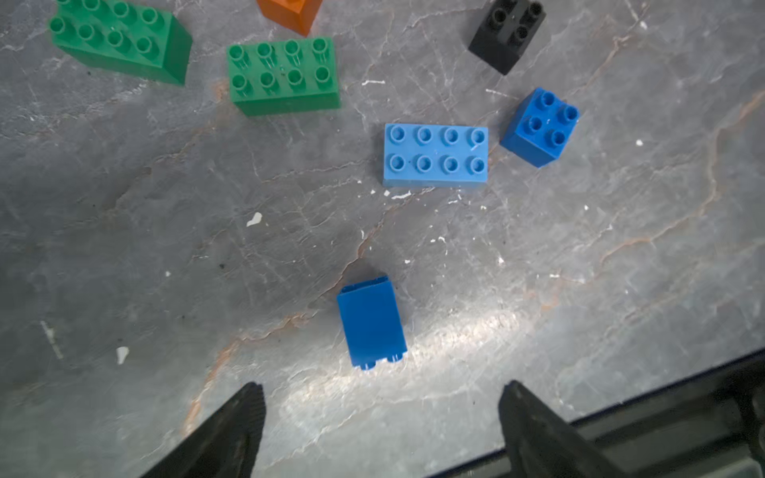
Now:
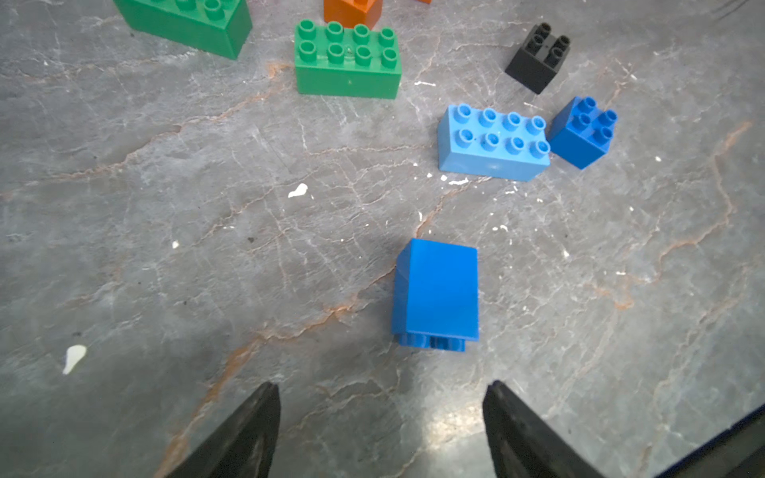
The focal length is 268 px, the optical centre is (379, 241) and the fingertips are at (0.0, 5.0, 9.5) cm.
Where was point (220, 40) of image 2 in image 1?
[163, 74]
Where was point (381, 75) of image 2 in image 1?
[316, 96]
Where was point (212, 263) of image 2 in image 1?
[196, 286]
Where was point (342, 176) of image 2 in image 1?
[291, 201]
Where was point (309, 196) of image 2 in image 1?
[264, 224]
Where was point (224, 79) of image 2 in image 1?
[177, 111]
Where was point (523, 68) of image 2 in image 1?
[486, 48]
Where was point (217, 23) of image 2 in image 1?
[154, 62]
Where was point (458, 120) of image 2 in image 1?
[393, 142]
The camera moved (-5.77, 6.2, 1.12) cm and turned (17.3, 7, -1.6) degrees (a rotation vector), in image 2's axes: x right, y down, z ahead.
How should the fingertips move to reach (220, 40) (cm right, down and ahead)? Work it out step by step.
In image 1: (163, 74)
Lens distortion: small
Without the rotation = (163, 74) rotated by (-17.3, -7, 1.6) degrees = (142, 154)
Parallax in y = 154 − 40 = 114 px
Pixels from centre = 154 − 241 = -87 px
Depth = (focal length × move down − pixels from centre × move ahead) ÷ parallax = (268 × 6.2 − (-87) × 1.12) ÷ 114 = (1661.6 − (-97.44)) ÷ 114 = 1759.04 ÷ 114 = 15.4 cm
Right of the camera ≈ -9.2 cm
Down from the camera ≈ -10.9 cm
From the fingertips = (right, down, depth) − fingertips = (-9.2, -10.9, 15.4) − (0.0, 5.0, 9.5) = (-9.2, -15.9, 5.9) cm
Would the fingertips close on that exact spot? no
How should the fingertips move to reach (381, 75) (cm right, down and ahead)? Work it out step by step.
In image 1: (316, 96)
Lens distortion: small
Without the rotation = (316, 96) rotated by (-17.3, -7, 1.6) degrees = (292, 183)
Parallax in y = 183 − 75 = 108 px
Pixels from centre = 183 − 241 = -58 px
Depth = (focal length × move down − pixels from centre × move ahead) ÷ parallax = (268 × 6.2 − (-58) × 1.12) ÷ 108 = (1661.6 − (-64.96)) ÷ 108 = 1726.56 ÷ 108 = 16.0 cm
Right of the camera ≈ 0.1 cm
Down from the camera ≈ -9.4 cm
From the fingertips = (right, down, depth) − fingertips = (0.1, -9.4, 16.0) − (0.0, 5.0, 9.5) = (0.1, -14.4, 6.5) cm
Would the fingertips close on that exact spot? no
